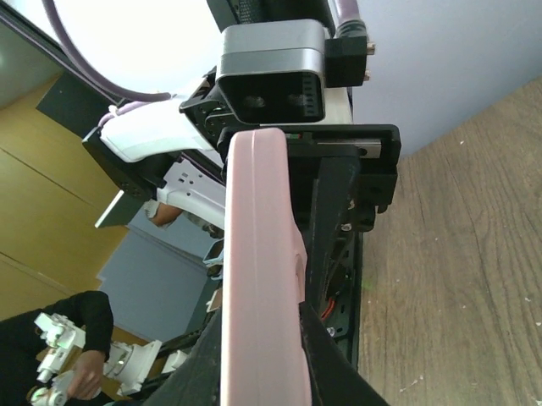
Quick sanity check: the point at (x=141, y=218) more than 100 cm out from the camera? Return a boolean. True
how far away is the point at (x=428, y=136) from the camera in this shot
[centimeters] ~67.6 cm
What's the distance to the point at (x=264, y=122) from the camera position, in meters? ~0.160 m
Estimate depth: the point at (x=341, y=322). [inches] ~19.9 in
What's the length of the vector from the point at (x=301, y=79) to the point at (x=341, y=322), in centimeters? ~45.5 cm
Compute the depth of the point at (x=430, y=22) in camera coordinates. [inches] ~21.3 in
